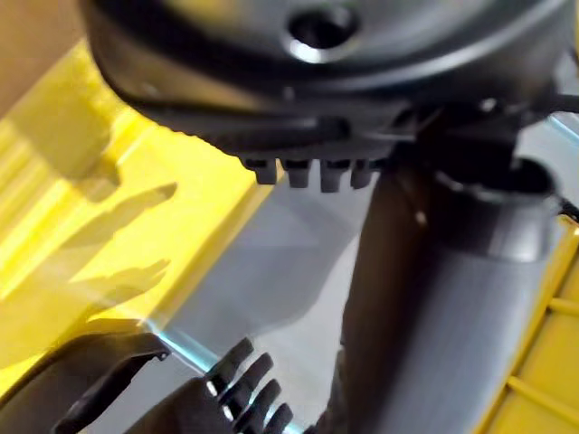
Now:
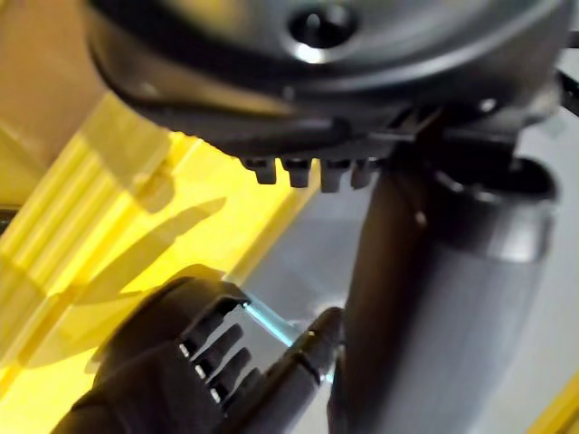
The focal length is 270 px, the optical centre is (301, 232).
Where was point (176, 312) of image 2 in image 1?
[69, 384]
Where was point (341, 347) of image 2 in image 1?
on the gripper
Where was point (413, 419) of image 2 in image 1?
on the gripper
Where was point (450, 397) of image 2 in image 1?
on the gripper
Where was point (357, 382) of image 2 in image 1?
on the gripper
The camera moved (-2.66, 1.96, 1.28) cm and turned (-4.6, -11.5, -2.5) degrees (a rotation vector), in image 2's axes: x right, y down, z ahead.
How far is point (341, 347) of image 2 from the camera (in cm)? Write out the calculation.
Same point in image 1: it moves with the camera, so can't triangulate
Depth ~ 7.6 cm
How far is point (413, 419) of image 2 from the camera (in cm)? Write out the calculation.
Same point in image 1: it moves with the camera, so can't triangulate
Depth ~ 6.1 cm
